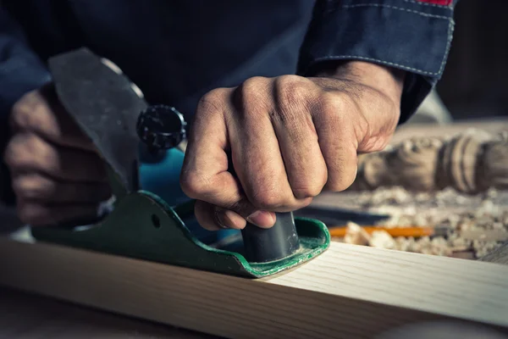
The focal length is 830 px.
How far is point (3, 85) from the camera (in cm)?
77.6
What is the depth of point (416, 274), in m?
0.501
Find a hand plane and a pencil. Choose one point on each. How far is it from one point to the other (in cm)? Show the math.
Hand plane: at (157, 186), depth ≈ 60.9 cm
Pencil: at (389, 230), depth ≈ 65.8 cm
Offset in the image plane ≈ 18.2 cm
Depth offset = 65.8 - 60.9 = 4.9 cm
Total distance = √(offset in the image plane² + depth offset²) = √(18.2² + 4.9²) = 18.8 cm
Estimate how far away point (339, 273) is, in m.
0.516
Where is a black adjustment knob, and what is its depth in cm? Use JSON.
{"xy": [161, 127], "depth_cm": 58.0}
